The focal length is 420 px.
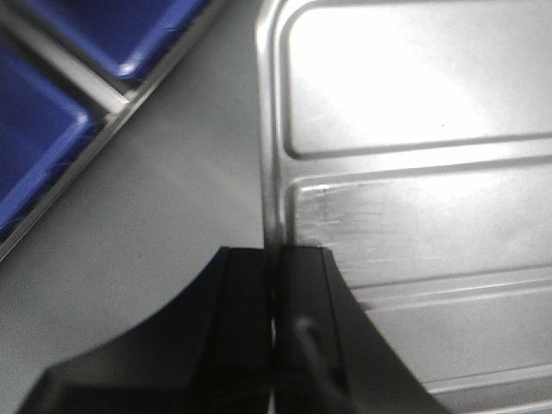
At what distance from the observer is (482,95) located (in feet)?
0.380

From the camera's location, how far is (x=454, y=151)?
0.118 m

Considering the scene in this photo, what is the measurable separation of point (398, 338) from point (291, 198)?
2.38 inches

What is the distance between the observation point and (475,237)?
0.419 ft

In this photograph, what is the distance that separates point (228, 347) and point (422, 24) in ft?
0.303

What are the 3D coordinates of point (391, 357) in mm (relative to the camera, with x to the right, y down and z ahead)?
(20, 27, 67)

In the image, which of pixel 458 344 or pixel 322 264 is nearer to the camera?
pixel 322 264

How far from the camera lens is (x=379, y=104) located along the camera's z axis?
11.4 cm

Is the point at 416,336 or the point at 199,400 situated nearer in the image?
the point at 199,400

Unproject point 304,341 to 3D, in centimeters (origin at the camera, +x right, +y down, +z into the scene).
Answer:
(0.6, 2.6, 7.2)

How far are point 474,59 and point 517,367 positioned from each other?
0.346 ft

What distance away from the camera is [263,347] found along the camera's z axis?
7.3cm

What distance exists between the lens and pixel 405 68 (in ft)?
0.371

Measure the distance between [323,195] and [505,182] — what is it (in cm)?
5.4

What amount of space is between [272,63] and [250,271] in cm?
5.3

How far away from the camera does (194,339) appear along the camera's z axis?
0.220ft

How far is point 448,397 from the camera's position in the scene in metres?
0.147

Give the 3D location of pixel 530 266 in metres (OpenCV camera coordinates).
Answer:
(0.081, 0.024, 0.132)

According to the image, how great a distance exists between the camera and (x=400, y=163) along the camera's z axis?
0.118 metres

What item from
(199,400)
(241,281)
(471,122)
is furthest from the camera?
(471,122)

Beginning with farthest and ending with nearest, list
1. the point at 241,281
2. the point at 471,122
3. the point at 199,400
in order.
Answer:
the point at 471,122, the point at 241,281, the point at 199,400

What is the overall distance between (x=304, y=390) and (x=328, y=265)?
41 millimetres
